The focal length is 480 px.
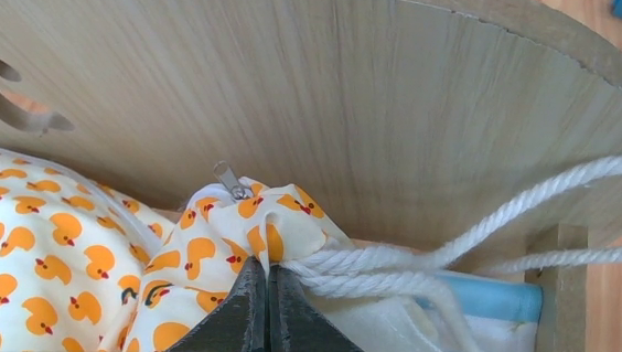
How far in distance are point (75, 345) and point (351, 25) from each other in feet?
0.550

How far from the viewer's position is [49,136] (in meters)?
0.254

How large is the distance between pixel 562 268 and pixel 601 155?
70 mm

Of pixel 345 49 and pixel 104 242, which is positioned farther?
pixel 104 242

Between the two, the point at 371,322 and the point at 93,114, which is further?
the point at 93,114

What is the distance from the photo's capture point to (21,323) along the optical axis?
0.184 metres

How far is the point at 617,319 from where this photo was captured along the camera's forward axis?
0.316m

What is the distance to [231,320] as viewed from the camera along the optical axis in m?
0.091

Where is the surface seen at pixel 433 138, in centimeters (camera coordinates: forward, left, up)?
(18.0, -4.5, 1.3)

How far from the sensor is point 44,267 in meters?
0.199

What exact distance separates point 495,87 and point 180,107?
0.119 metres

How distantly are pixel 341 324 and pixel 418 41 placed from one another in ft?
0.262

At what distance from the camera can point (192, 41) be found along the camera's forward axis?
6.05 inches

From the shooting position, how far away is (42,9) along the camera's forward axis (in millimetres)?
153

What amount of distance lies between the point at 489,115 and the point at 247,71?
0.081 metres

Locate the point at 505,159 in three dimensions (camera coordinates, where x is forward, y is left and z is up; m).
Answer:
(0.184, -0.072, 0.006)

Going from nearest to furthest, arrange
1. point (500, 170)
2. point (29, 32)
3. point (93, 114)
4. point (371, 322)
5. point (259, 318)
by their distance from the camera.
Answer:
point (259, 318) < point (371, 322) < point (29, 32) < point (500, 170) < point (93, 114)

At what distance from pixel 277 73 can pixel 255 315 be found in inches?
3.58

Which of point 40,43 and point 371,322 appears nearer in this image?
point 371,322

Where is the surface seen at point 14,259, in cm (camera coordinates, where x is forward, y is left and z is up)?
(19.8, 13.1, -3.7)

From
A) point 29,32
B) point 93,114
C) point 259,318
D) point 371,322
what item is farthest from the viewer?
point 93,114

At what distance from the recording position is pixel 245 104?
0.183 m

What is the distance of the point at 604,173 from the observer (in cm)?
17.0
